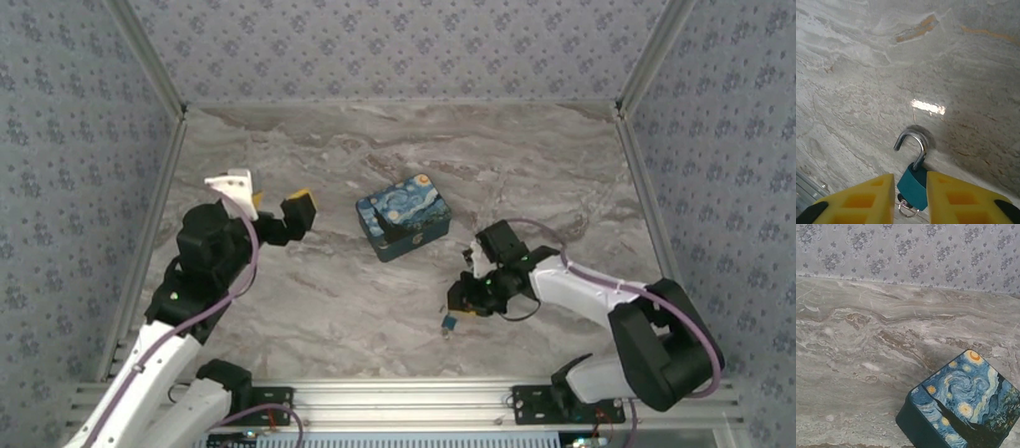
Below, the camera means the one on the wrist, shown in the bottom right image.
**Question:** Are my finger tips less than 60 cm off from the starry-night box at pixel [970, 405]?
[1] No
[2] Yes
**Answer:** 2

